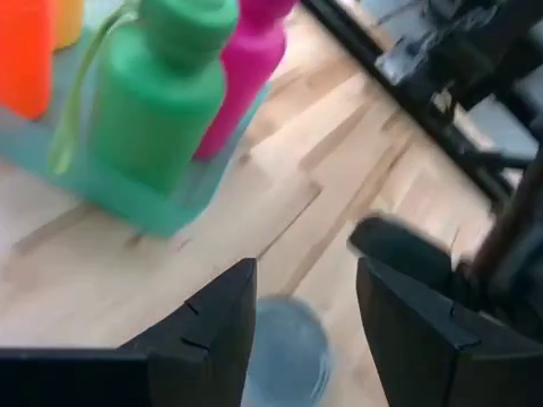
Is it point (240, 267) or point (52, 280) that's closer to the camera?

point (240, 267)

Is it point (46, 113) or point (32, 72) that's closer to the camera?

point (32, 72)

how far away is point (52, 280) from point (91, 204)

approx. 64 mm

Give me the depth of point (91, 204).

approx. 286 mm

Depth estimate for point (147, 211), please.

approx. 266 mm

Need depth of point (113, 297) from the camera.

approx. 264 mm

